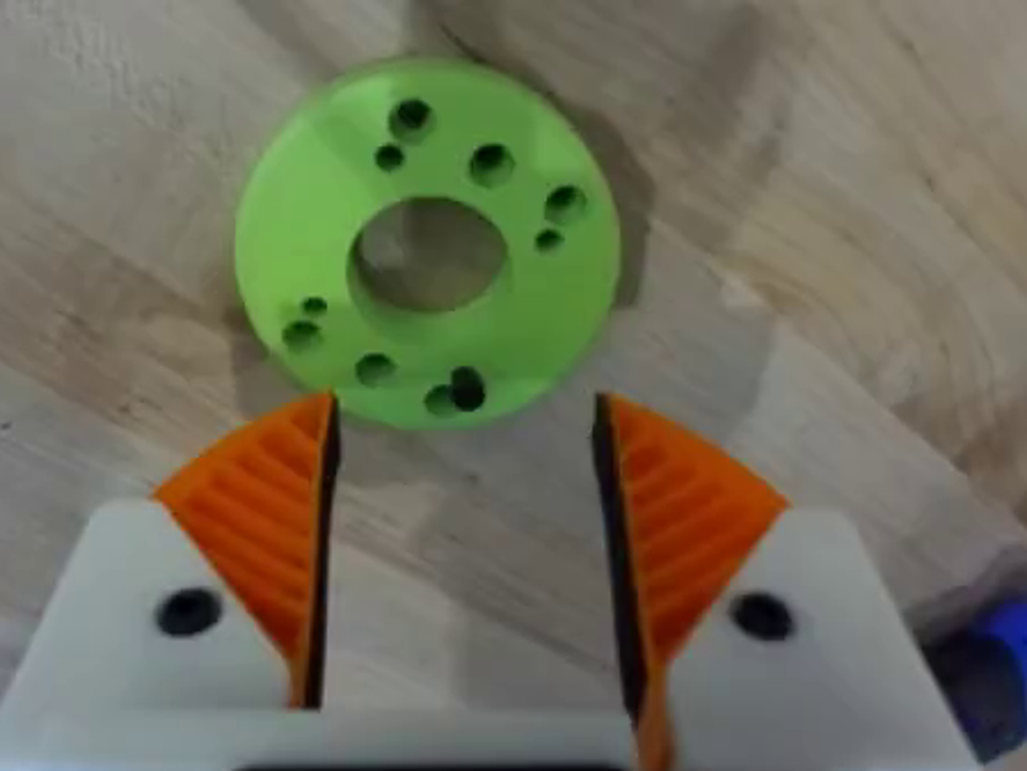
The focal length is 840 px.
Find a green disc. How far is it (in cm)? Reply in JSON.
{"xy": [426, 126], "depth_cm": 17.9}
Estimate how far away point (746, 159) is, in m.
0.204
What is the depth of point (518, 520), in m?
0.261
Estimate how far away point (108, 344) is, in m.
0.219
